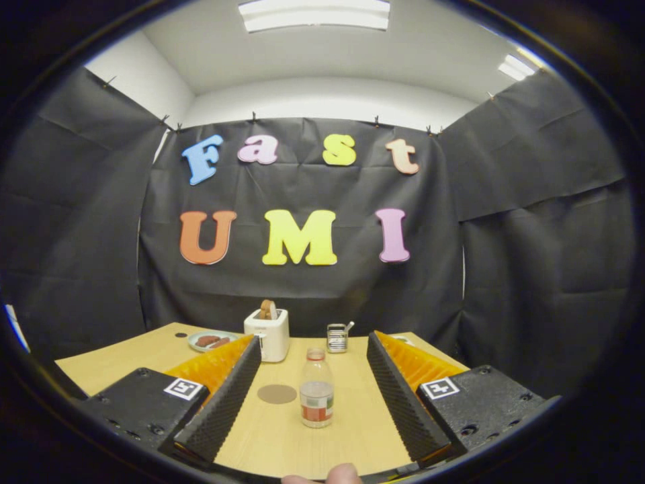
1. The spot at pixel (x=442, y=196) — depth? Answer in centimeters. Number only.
112.9
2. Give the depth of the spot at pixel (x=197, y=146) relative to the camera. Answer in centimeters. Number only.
122.3
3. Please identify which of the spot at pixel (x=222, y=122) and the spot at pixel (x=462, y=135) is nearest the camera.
spot at pixel (x=462, y=135)
